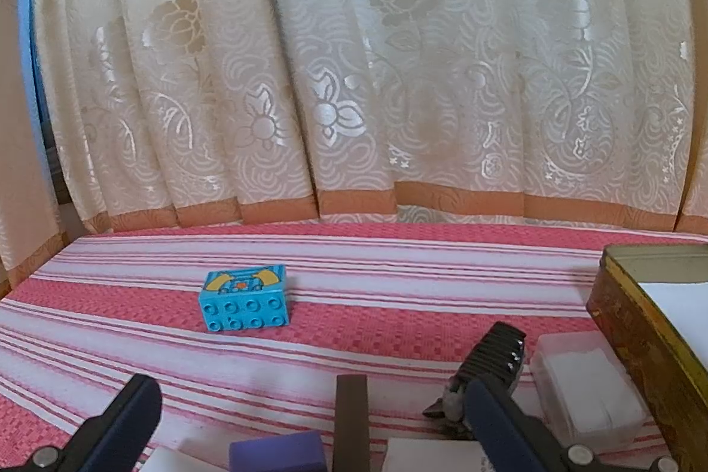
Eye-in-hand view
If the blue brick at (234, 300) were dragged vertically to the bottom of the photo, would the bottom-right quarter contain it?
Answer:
No.
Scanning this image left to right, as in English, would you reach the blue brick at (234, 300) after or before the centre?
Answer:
Before.
